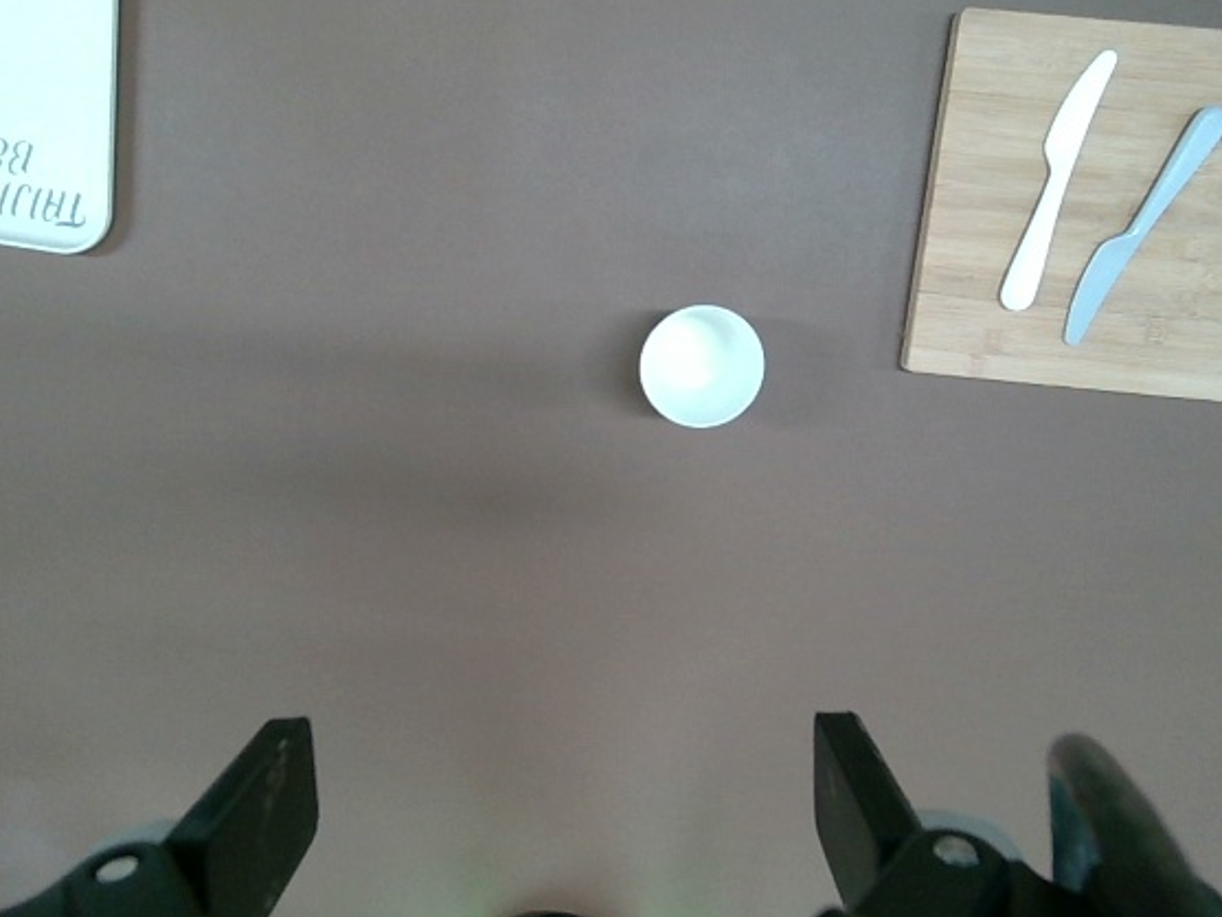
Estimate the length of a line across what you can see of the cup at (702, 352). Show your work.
True size: about 7.8 cm
Edge pixels: (702, 306), (702, 428)
Apparent size = 428 - 306 = 122 px
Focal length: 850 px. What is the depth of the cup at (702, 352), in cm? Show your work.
Depth = focal length * true size / apparent size = 850 * 7.8 / 122 = 54.3 cm
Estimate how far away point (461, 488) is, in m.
0.629
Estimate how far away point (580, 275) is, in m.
0.598
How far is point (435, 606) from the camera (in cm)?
64.8
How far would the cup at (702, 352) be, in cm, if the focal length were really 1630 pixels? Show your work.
Depth = focal length * true size / apparent size = 1630 * 7.8 / 122 = 104.2 cm
